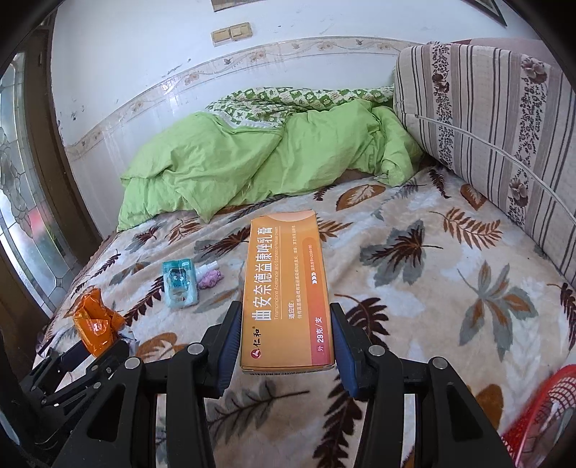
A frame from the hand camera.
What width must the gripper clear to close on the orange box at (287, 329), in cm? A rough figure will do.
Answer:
approximately 4cm
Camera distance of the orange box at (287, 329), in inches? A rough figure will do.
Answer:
approximately 4in
